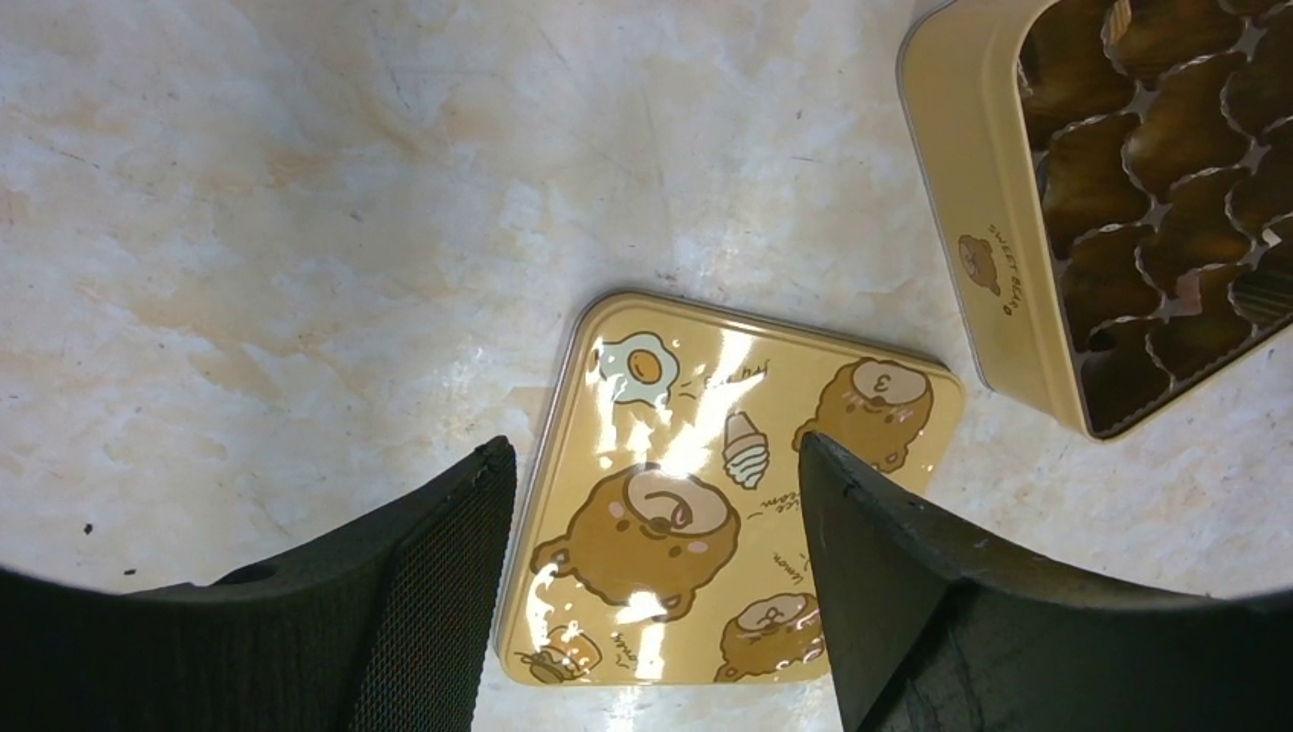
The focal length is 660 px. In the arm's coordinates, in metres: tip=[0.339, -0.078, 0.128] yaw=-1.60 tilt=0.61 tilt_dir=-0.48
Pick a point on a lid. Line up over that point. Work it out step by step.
Lid: at (662, 595)
Where the gripper would land: (576, 332)
Gap right in the image ~ 0.034 m
Gap up in the image ~ -0.126 m
Image right, in the arm's axes = (cos(yaw), sin(yaw)) = (cos(-1.60), sin(-1.60)) = (-0.029, -1.000)
Image up, in the arm's axes = (-sin(yaw), cos(yaw)) = (1.000, -0.029)
Move = gap right * image right + gap up * image up = 0.034 * (-0.029, -1.000) + (-0.126) * (1.000, -0.029) = (-0.127, -0.030) m
New position = tip + move = (0.339, -0.078) + (-0.127, -0.030) = (0.212, -0.108) m
Distance to move = sqrt((-0.127)**2 + (-0.030)**2) = 0.130 m
Lined up already (within 0.02 m)? 0.130 >= 0.02, so no
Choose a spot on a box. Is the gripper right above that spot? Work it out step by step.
Box: at (1101, 107)
Where the gripper would land: (576, 332)
Gap right in the image ~ 0.181 m
Gap up in the image ~ 0.078 m
Image right, in the arm's axes = (cos(yaw), sin(yaw)) = (cos(-1.60), sin(-1.60)) = (-0.029, -1.000)
Image up, in the arm's axes = (-sin(yaw), cos(yaw)) = (1.000, -0.029)
Move = gap right * image right + gap up * image up = 0.181 * (-0.029, -1.000) + 0.078 * (1.000, -0.029) = (0.073, -0.183) m
New position = tip + move = (0.339, -0.078) + (0.073, -0.183) = (0.412, -0.261) m
Distance to move = sqrt(0.073**2 + (-0.183)**2) = 0.197 m
Lined up (within 0.02 m)? 0.197 >= 0.02, so no
